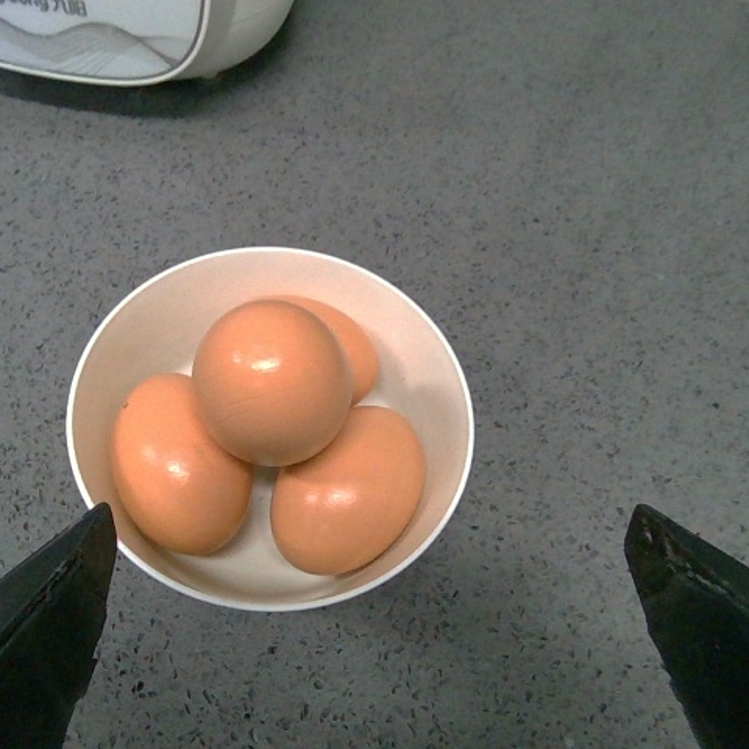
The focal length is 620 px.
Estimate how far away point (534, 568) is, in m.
0.217
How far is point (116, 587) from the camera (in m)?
0.199
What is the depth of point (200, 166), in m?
0.301
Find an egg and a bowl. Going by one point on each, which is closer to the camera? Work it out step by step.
Egg: at (345, 503), depth ≈ 17.7 cm
Bowl: at (147, 336), depth ≈ 20.8 cm
Depths: 17.7 < 20.8
Answer: egg
